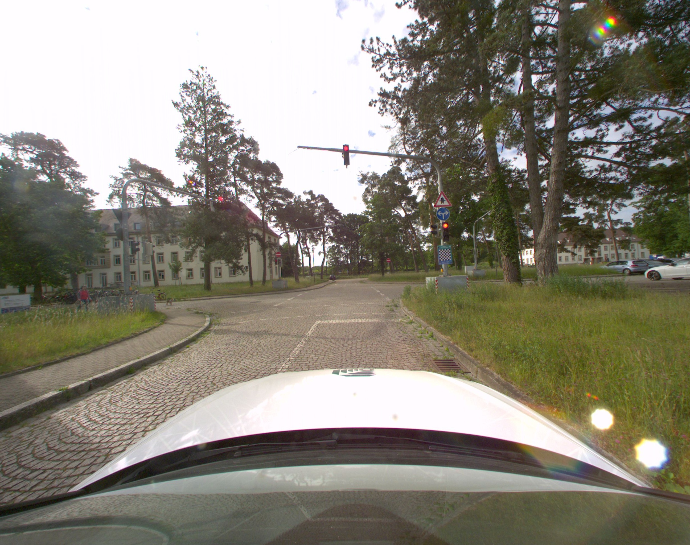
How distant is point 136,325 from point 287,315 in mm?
4747

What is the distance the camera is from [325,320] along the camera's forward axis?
8.37 meters

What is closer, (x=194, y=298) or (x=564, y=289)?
(x=564, y=289)

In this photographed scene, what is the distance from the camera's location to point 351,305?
39.1 ft

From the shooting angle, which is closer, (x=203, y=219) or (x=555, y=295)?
(x=555, y=295)

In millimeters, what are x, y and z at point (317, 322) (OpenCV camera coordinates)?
(-1003, 1589, 8089)

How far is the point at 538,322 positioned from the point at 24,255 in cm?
3464

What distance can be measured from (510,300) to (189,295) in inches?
1005

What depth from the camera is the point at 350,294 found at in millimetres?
18381

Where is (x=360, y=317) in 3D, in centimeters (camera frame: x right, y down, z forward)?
(34, 154, 865)

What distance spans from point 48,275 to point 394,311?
31.9 m

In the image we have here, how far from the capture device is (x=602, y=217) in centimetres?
7034

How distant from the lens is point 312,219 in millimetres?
32822

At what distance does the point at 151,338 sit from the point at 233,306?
8.16 meters

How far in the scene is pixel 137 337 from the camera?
23.8 ft

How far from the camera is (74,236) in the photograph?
79.7ft

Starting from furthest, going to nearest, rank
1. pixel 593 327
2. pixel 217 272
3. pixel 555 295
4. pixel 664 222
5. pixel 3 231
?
pixel 664 222
pixel 217 272
pixel 3 231
pixel 555 295
pixel 593 327

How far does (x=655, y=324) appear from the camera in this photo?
442 cm

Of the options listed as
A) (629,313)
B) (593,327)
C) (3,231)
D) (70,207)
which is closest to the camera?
(593,327)

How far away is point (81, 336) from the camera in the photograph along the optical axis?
626 centimetres

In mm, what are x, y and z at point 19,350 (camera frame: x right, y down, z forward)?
(-6702, 1580, 5230)

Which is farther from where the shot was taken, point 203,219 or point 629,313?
point 203,219

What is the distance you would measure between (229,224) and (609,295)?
3067 centimetres
